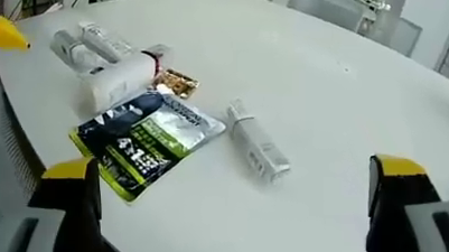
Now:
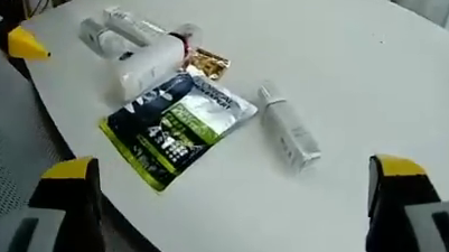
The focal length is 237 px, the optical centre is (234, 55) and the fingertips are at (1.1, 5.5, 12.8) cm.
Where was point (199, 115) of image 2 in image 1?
[169, 130]
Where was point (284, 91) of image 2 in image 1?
[252, 111]
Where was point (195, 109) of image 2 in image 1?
[165, 124]
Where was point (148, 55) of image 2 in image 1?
[119, 71]
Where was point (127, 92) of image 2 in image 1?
[97, 104]
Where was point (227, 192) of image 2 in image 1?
[198, 203]
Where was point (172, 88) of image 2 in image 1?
[142, 104]
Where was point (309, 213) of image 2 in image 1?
[282, 223]
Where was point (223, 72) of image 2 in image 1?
[192, 91]
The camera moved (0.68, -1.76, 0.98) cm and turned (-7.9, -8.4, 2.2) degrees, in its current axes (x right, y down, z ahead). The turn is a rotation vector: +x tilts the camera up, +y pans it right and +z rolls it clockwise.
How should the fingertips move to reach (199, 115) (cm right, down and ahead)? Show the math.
Match in image 1: (169, 130)
Lens distortion: too large to triangulate
Estimated depth ≈ 27.0 cm
Right of the camera ≈ -4.1 cm
Down from the camera ≈ 7.2 cm
Offset = (right, down, depth) - fingertips = (-4.1, 7.2, 27.0) - (1.1, 5.5, 12.8) = (-5.2, 1.7, 14.2) cm
Between the fingers? no
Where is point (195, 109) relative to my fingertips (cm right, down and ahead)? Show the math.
Match in image 1: (165, 124)
Lens distortion: too large to triangulate
Estimated depth ≈ 27.8 cm
Right of the camera ≈ -4.7 cm
Down from the camera ≈ 6.5 cm
Offset = (right, down, depth) - fingertips = (-4.7, 6.5, 27.8) - (1.1, 5.5, 12.8) = (-5.8, 1.0, 15.0) cm
Between the fingers? no
